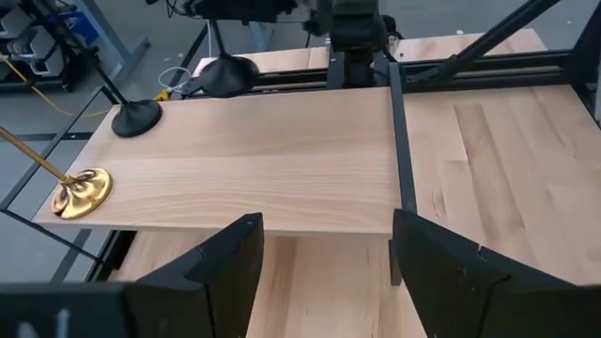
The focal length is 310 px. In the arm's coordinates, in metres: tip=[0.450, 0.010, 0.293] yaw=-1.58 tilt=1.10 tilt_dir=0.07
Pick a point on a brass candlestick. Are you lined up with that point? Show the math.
Brass candlestick: at (84, 191)
Going straight down, the gripper lands: below the image
Offset right in the image ≈ -0.276 m
Offset up in the image ≈ 0.152 m
Image right, in the arm's axes = (cos(yaw), sin(yaw)) = (cos(-1.58), sin(-1.58)) = (-0.009, -1.000)
Image up, in the arm's axes = (-sin(yaw), cos(yaw)) = (1.000, -0.009)
Move = offset right × image right + offset up × image up = -0.276 × (-0.009, -1.000) + 0.152 × (1.000, -0.009) = (0.154, 0.275) m
Goal = tip + move = (0.450, 0.010) + (0.154, 0.275) = (0.604, 0.285) m
Length of the move = √(0.154² + 0.275²) = 0.315 m
Lined up (within 0.02 m)? 0.315 ≥ 0.02, so no
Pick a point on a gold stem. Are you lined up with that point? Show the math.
Gold stem: at (49, 167)
Going straight down, the gripper lands: below the image
Offset right in the image ≈ -0.292 m
Offset up in the image ≈ 0.156 m
Image right, in the arm's axes = (cos(yaw), sin(yaw)) = (cos(-1.58), sin(-1.58)) = (-0.009, -1.000)
Image up, in the arm's axes = (-sin(yaw), cos(yaw)) = (1.000, -0.009)
Move = offset right × image right + offset up × image up = -0.292 × (-0.009, -1.000) + 0.156 × (1.000, -0.009) = (0.159, 0.291) m
Goal = tip + move = (0.450, 0.010) + (0.159, 0.291) = (0.609, 0.301) m
Length of the move = √(0.159² + 0.291²) = 0.332 m
Lined up (within 0.02 m)? 0.332 ≥ 0.02, so no
